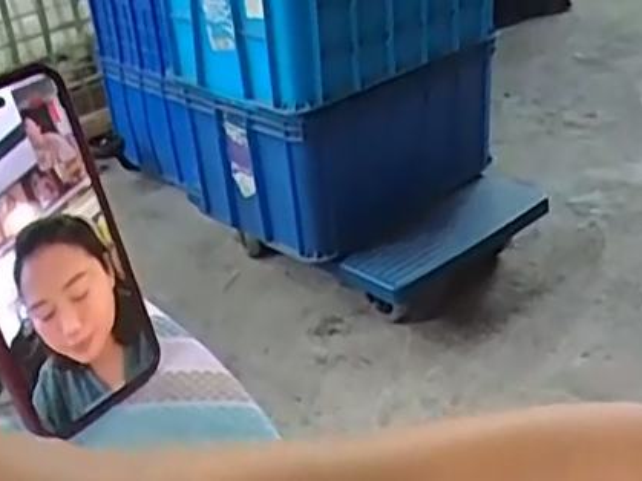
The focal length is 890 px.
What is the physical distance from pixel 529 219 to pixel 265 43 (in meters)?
0.843

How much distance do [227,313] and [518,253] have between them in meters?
0.690

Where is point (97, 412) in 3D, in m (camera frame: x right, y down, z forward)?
(-0.106, 0.082, 0.421)

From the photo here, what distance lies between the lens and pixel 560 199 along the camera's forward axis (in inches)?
89.04

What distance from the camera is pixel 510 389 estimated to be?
1.679m

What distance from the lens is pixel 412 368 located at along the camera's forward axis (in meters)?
1.724

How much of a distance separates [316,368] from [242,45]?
2.114 ft

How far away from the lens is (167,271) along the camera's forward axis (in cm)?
204.1

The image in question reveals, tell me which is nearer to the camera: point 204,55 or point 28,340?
point 28,340

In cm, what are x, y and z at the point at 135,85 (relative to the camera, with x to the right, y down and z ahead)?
(-51.7, -43.3, 247.7)

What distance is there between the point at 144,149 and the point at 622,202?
134.8cm

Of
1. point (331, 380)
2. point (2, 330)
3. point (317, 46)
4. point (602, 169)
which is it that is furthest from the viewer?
point (602, 169)

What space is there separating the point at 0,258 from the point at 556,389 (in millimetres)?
1435

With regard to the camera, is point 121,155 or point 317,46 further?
point 121,155

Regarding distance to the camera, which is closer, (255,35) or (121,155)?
(255,35)

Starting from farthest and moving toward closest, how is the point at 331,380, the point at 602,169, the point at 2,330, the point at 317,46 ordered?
the point at 602,169, the point at 331,380, the point at 317,46, the point at 2,330

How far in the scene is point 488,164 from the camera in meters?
2.092

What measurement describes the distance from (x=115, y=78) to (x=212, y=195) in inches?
30.39

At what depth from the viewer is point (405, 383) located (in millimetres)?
1688

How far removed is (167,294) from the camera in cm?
198.9

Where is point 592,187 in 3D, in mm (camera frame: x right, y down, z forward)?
(701, -137, 2336)

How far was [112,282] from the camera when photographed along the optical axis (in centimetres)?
42.5

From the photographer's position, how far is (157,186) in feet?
8.278
